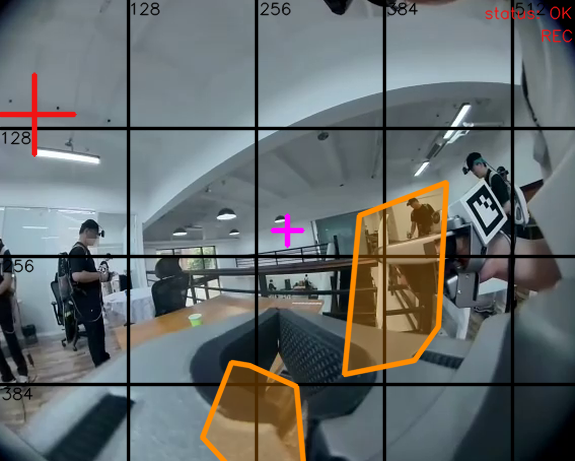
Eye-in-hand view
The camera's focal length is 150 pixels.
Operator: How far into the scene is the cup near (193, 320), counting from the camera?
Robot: About 0.69 m.
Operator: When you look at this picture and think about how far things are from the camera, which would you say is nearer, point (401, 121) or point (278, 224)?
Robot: Point (401, 121).
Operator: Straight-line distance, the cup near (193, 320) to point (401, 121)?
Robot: About 4.91 m.
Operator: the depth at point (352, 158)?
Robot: About 4.82 m.
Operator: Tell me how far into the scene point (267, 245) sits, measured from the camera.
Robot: About 8.43 m.
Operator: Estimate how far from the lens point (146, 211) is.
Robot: About 2.78 m.
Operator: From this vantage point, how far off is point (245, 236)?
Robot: About 8.86 m.
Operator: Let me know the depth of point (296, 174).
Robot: About 5.47 m.
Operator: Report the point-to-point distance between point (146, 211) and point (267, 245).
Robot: About 6.20 m.
